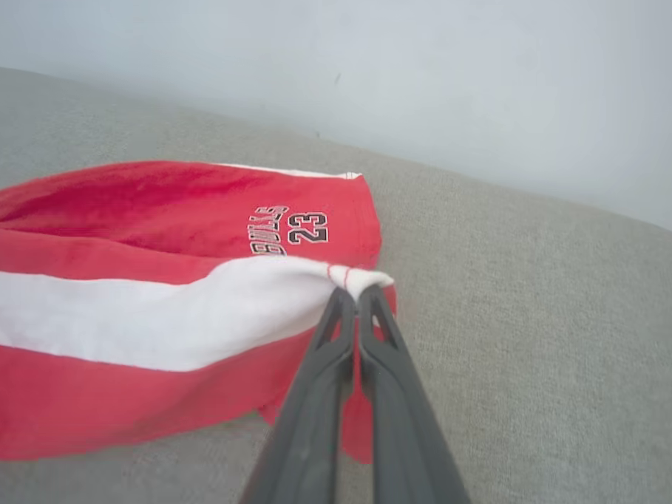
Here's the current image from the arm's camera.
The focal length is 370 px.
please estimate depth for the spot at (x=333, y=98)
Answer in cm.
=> Around 54.2 cm
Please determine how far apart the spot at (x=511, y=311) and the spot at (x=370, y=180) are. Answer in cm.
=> Around 18.8 cm
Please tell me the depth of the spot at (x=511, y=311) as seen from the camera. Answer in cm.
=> Around 27.0 cm
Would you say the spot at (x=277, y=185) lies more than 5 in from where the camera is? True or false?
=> True
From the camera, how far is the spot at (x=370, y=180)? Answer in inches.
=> Around 14.6 in
